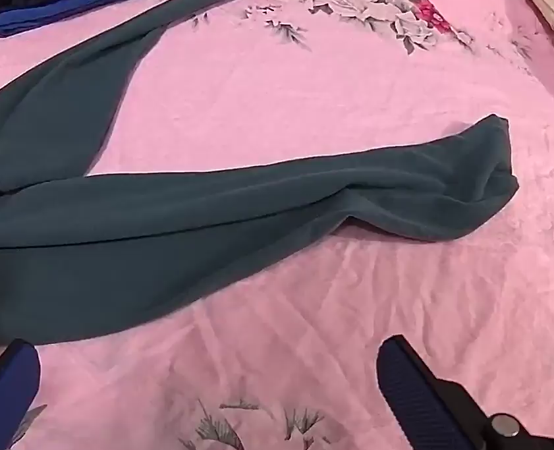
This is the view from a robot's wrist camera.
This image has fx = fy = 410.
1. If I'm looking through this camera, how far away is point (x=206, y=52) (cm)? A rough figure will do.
Its depth is about 39 centimetres.
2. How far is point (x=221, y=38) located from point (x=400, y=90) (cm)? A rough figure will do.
That's roughly 20 centimetres.
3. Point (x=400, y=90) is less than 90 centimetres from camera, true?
Yes
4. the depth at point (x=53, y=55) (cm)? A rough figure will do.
That's 38 centimetres.
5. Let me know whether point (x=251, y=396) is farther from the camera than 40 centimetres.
No
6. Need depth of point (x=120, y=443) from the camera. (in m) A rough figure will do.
About 0.20 metres.
